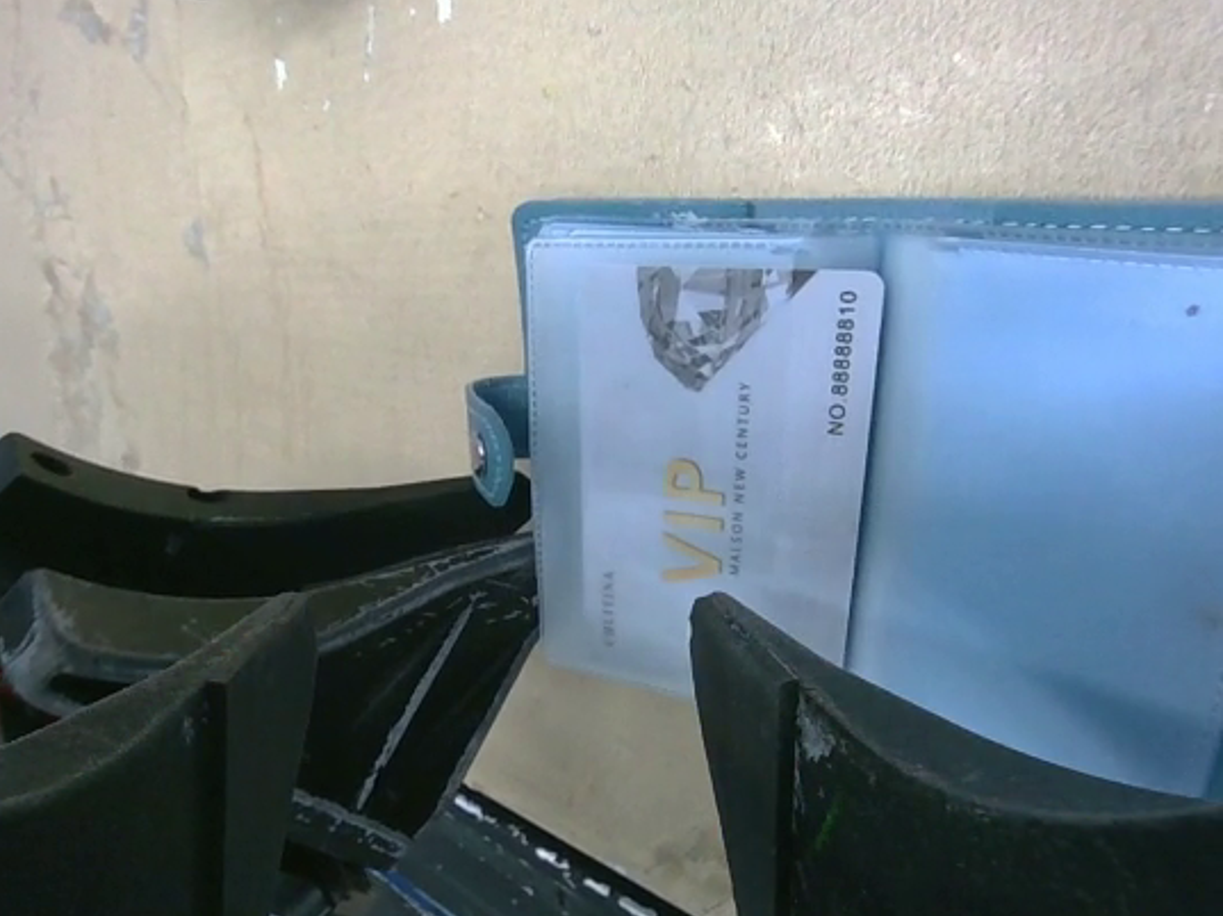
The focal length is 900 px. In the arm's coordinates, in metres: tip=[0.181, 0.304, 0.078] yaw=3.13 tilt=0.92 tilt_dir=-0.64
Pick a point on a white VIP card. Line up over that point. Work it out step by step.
White VIP card: pixel (725, 409)
Spot straight below the gripper: (671, 535)
Gap right in the picture ≈ 0.008 m
Gap up in the picture ≈ 0.027 m
Picture right, in the arm's axes = (cos(yaw), sin(yaw)) = (cos(3.13), sin(3.13)) = (-1.000, 0.012)
Picture up, in the arm's axes = (-sin(yaw), cos(yaw)) = (-0.012, -1.000)
Move = gap right · picture right + gap up · picture up = 0.008 · (-1.000, 0.012) + 0.027 · (-0.012, -1.000) = (-0.008, -0.027) m
Target = tip + move = (0.181, 0.304) + (-0.008, -0.027) = (0.173, 0.277) m
Distance to move = √((-0.008)² + (-0.027)²) = 0.028 m
Lined up before moving (within 0.02 m)? 0.028 ≥ 0.02, so no
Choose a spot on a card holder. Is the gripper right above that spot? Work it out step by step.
Card holder: pixel (1037, 575)
Spot straight below the gripper: (671, 535)
Gap right in the picture ≈ 0.062 m
Gap up in the picture ≈ 0.010 m, after correcting for the viewing angle (in raw pixels, the point is below the landing spot)
Picture right, in the arm's axes = (cos(yaw), sin(yaw)) = (cos(3.13), sin(3.13)) = (-1.000, 0.012)
Picture up, in the arm's axes = (-sin(yaw), cos(yaw)) = (-0.012, -1.000)
Move = gap right · picture right + gap up · picture up = 0.062 · (-1.000, 0.012) + 0.010 · (-0.012, -1.000) = (-0.062, -0.009) m
Target = tip + move = (0.181, 0.304) + (-0.062, -0.009) = (0.119, 0.295) m
Distance to move = √((-0.062)² + (-0.009)²) = 0.063 m
Lined up (within 0.02 m)? 0.063 ≥ 0.02, so no
